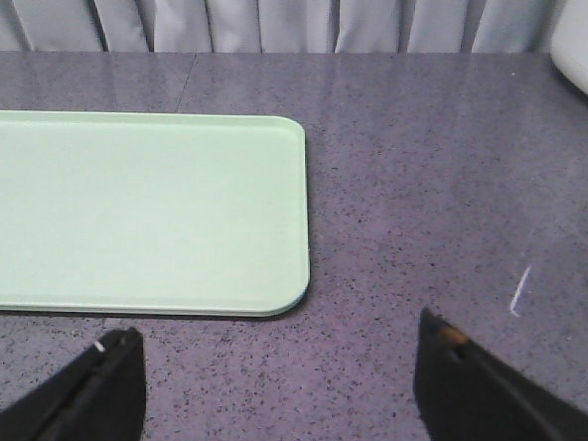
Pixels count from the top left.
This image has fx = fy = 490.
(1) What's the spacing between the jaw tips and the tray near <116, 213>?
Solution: 33 cm
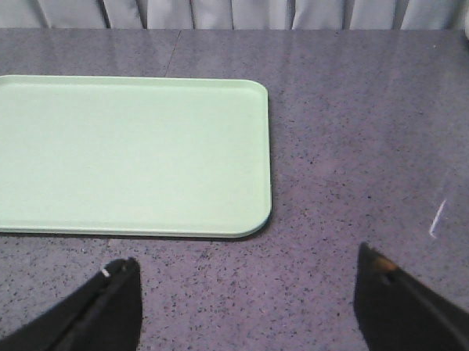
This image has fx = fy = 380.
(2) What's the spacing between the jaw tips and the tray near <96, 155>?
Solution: 34 cm
